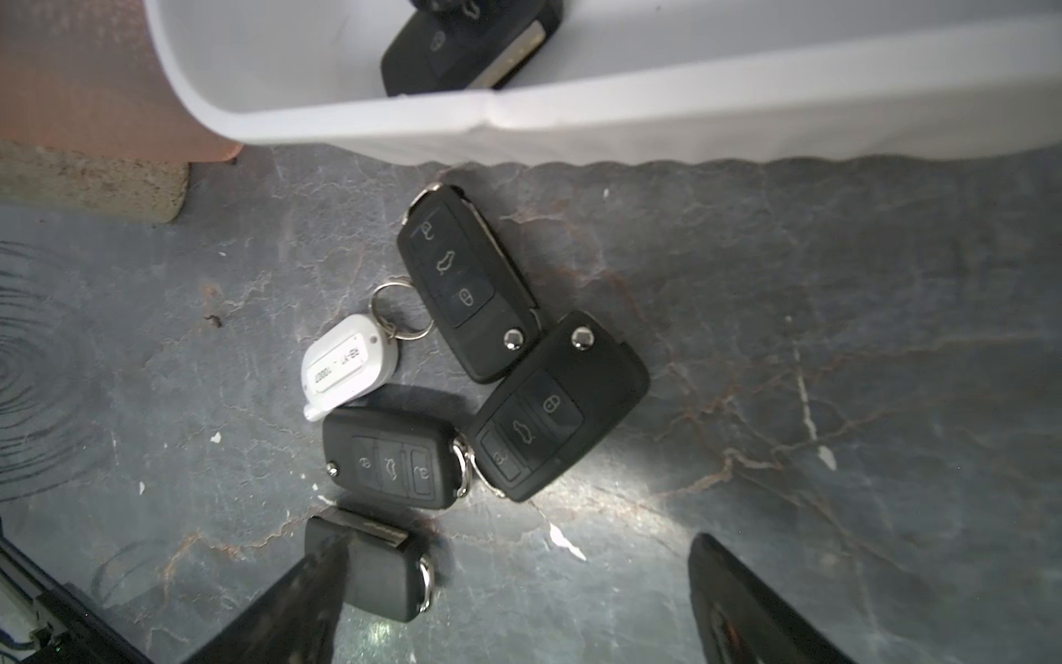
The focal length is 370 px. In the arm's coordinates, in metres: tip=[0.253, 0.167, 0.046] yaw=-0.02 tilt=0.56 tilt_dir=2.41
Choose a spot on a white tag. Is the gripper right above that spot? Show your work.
White tag: pixel (350, 368)
Going straight down, the gripper lands at: (571, 473)
Offset right in the picture ≈ -0.092 m
Offset up in the picture ≈ 0.029 m
Picture right, in the arm's axes = (cos(yaw), sin(yaw)) = (cos(-0.02), sin(-0.02)) = (1.000, -0.020)
Picture up, in the arm's axes = (-sin(yaw), cos(yaw)) = (0.020, 1.000)
Move = offset right × picture right + offset up × picture up = -0.092 × (1.000, -0.020) + 0.029 × (0.020, 1.000) = (-0.091, 0.031) m
Target = tip + move = (0.253, 0.167) + (-0.091, 0.031) = (0.162, 0.198) m
Distance to move = √((-0.091)² + 0.031²) = 0.096 m
Lined up (within 0.02 m)? 0.096 ≥ 0.02, so no
